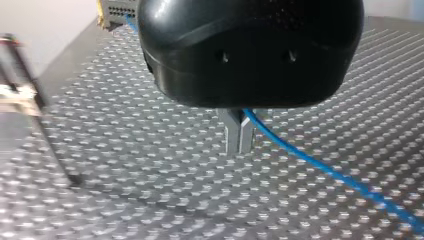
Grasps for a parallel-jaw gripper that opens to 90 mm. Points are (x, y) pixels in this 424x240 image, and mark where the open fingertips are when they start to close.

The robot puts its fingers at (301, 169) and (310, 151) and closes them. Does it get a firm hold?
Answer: Yes

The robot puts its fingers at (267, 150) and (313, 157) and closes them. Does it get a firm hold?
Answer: No

